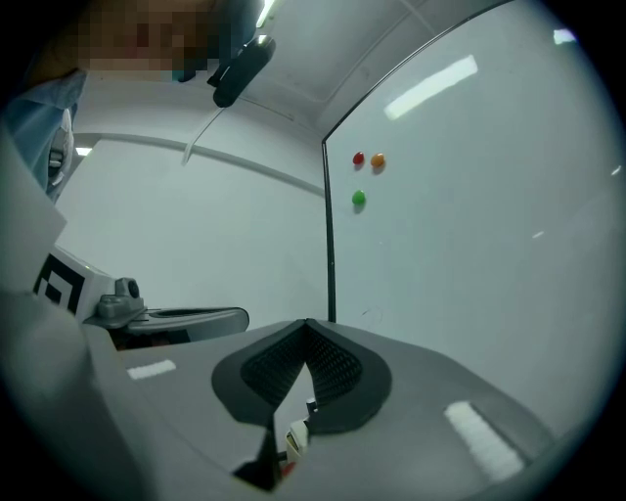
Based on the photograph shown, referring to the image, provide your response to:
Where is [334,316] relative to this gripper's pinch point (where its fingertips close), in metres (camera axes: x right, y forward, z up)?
(0.046, 0.153, -0.073)

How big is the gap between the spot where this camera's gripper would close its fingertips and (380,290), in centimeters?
13.8

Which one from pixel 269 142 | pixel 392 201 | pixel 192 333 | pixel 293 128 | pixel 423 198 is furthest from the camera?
pixel 293 128

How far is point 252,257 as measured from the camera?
82.0 centimetres

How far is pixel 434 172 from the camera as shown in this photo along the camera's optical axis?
5.95 inches

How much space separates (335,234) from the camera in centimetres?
30.6

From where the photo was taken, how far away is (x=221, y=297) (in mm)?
665

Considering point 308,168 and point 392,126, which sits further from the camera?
point 308,168

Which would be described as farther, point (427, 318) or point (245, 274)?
point (245, 274)

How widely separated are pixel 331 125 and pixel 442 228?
1.976 meters

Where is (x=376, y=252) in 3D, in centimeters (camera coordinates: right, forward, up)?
(9.7, 21.6, -0.6)

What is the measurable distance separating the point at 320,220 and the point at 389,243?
1.017m

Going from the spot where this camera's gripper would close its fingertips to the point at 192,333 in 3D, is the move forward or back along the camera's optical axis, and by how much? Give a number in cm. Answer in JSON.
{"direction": "back", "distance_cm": 2.1}

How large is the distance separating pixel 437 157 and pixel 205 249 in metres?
0.939

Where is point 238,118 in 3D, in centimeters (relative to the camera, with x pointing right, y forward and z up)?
(-70.0, 102.4, 121.6)

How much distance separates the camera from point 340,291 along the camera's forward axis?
0.261 metres

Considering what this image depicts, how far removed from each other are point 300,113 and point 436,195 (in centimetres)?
207.4

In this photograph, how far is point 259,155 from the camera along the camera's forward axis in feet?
3.361

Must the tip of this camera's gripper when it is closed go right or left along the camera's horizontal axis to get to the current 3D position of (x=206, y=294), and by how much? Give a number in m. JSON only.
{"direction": "left", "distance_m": 0.527}

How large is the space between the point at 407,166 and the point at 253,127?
4.933 ft

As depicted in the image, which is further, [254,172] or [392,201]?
[254,172]

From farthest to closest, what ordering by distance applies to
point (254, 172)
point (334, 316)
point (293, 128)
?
point (293, 128), point (254, 172), point (334, 316)

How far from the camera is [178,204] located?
67.2 centimetres

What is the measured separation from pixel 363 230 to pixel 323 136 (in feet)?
6.046

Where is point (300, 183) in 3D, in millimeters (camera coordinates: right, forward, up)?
(-105, 1186, 554)

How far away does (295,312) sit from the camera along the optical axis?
84.3 centimetres

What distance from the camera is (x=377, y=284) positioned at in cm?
20.3
